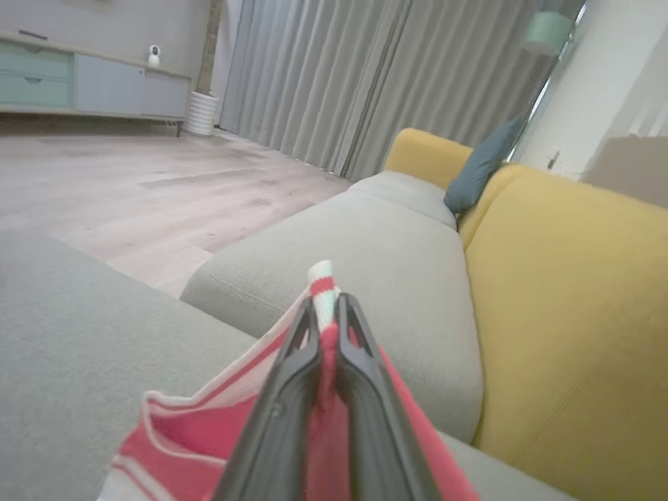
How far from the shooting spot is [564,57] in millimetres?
2860

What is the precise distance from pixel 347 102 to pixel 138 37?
1.855 m

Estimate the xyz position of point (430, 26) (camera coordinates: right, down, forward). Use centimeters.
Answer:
(85.8, -199.1, 320.0)

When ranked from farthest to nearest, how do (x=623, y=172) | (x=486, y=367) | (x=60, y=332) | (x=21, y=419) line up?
(x=623, y=172)
(x=486, y=367)
(x=60, y=332)
(x=21, y=419)

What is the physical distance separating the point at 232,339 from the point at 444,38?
358.6cm

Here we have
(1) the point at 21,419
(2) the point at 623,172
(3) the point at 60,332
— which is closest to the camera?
(1) the point at 21,419

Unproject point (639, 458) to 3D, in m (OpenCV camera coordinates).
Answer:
(0.372, 0.251, 0.389)

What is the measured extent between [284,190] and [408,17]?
2.074m

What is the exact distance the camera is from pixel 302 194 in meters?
2.561

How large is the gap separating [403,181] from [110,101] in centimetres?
195.6

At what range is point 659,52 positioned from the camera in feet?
4.270

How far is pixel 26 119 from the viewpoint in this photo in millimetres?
2164

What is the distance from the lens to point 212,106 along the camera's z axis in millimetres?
3221

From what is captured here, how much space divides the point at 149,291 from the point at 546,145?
2473 millimetres

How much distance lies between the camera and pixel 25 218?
3.750 feet

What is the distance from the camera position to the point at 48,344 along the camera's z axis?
30.6 cm

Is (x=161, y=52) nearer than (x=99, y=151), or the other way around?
(x=99, y=151)

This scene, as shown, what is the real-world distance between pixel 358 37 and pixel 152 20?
5.851 feet

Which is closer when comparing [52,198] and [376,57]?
[52,198]

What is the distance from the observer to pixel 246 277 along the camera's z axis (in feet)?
1.965

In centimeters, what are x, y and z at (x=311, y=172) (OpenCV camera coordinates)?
(-22.1, -75.0, 340.4)

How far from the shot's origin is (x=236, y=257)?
0.645 meters

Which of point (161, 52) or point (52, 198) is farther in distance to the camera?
point (161, 52)
